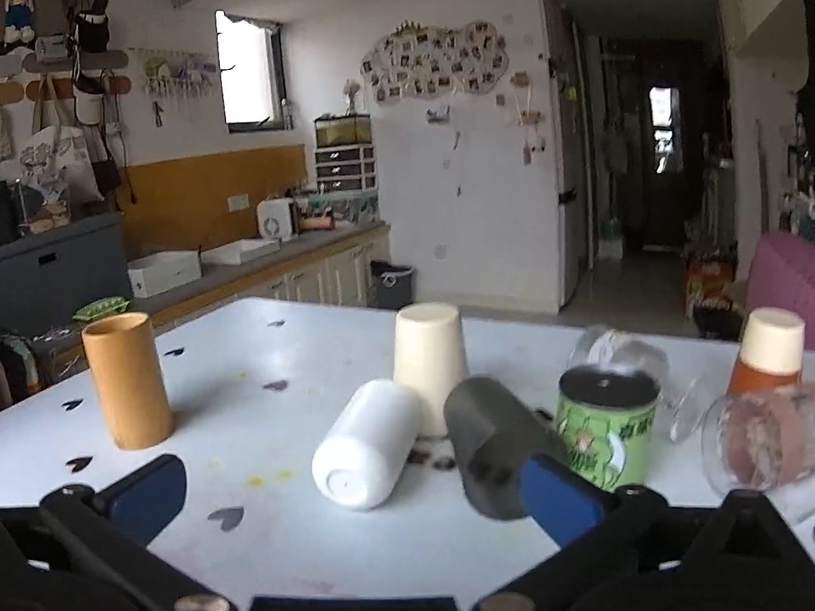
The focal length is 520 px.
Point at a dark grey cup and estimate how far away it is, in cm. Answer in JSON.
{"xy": [489, 450], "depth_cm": 29.8}
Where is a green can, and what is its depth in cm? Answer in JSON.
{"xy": [603, 428], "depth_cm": 29.2}
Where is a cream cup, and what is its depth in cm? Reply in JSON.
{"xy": [430, 360], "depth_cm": 40.9}
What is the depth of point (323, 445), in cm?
34.2
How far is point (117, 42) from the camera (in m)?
1.927
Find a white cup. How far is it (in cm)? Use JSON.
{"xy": [367, 453], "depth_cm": 32.6}
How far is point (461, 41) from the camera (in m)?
2.438
